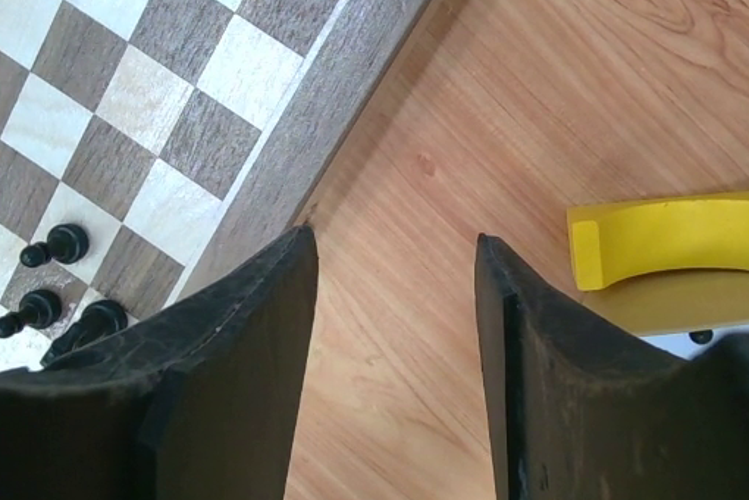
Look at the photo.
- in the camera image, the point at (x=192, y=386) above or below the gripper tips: below
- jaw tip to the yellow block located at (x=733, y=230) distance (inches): 5.1
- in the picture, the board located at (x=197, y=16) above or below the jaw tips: above
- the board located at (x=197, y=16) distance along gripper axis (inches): 4.0
